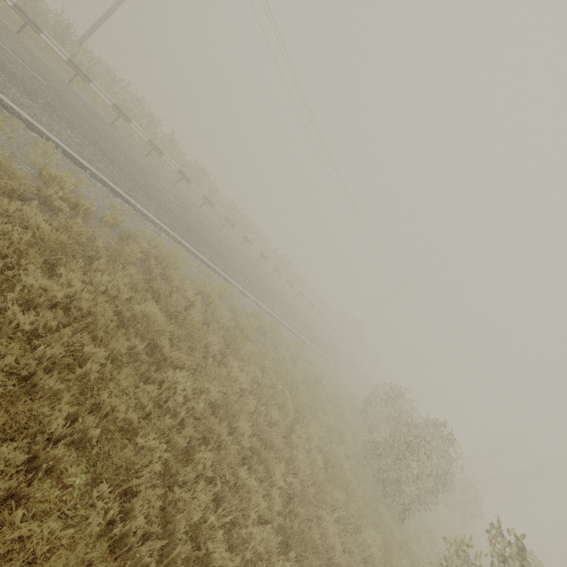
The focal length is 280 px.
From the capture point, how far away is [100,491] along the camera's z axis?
3.24m

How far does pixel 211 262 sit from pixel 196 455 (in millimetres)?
8658

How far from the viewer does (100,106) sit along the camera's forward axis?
14.5 m

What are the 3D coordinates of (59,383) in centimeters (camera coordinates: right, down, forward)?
(-301, 134, 382)

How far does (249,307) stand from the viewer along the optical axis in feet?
42.2

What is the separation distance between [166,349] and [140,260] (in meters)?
3.28

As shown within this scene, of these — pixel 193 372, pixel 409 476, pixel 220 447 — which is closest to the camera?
pixel 220 447

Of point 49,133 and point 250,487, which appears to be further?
point 49,133

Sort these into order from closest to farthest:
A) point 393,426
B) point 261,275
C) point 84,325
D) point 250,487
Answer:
point 84,325
point 250,487
point 393,426
point 261,275

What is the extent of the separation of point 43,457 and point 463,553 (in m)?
8.26

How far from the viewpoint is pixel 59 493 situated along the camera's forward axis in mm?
3090

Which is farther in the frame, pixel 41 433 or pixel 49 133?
pixel 49 133

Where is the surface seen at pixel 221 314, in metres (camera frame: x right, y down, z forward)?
(-1.78, 0.88, 8.20)

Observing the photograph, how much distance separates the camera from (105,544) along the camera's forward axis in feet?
10.2

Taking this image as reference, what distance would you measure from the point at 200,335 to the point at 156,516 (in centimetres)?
331

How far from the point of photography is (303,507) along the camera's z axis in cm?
602

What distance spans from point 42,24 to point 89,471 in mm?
19683

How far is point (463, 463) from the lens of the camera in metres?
34.3

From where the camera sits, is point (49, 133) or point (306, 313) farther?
point (306, 313)

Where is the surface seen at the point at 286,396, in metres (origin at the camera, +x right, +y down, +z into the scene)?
(0.10, 3.63, 9.11)
